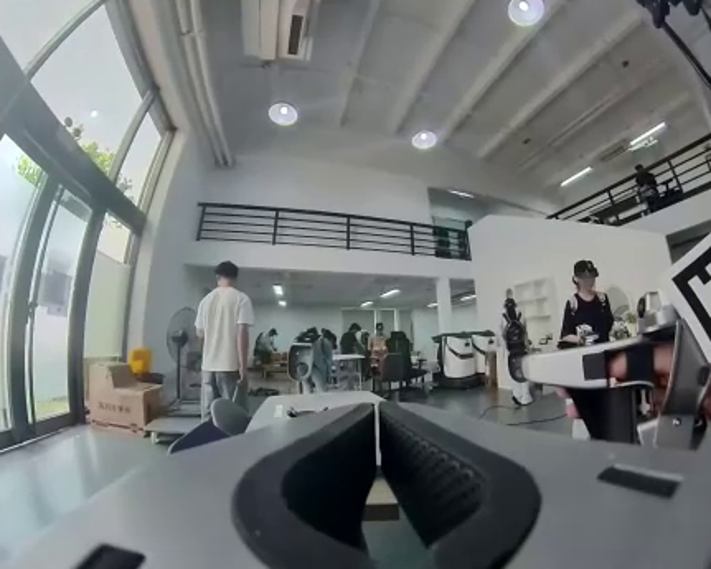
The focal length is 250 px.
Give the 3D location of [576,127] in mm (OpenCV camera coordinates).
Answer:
(5637, -4052, 4347)

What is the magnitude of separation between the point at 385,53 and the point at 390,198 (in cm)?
314.3

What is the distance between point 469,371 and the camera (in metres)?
4.269

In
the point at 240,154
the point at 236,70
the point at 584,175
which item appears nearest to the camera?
the point at 236,70

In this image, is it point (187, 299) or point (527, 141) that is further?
point (527, 141)

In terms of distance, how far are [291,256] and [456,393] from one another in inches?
155.73

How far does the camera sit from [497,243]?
474.7 cm

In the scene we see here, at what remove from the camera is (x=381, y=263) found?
5211mm

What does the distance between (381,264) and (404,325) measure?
367.2cm

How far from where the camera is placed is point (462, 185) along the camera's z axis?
6.272m

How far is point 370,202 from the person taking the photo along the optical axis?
5.568 metres

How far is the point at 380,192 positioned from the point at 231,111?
3.936 meters

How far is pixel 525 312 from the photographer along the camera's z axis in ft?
12.949

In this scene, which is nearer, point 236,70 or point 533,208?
point 236,70

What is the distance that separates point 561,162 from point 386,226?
6147 millimetres

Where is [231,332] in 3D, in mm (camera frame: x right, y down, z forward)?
(-946, 367, 1802)

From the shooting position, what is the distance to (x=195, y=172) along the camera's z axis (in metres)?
4.205

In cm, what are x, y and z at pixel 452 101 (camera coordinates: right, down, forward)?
(222.2, -430.0, 475.1)

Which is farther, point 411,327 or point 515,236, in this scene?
point 411,327

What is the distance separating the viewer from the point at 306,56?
122.35 inches

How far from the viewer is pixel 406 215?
5715 millimetres

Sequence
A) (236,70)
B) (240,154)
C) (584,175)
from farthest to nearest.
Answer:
1. (584,175)
2. (240,154)
3. (236,70)

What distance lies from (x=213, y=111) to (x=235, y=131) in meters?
1.794
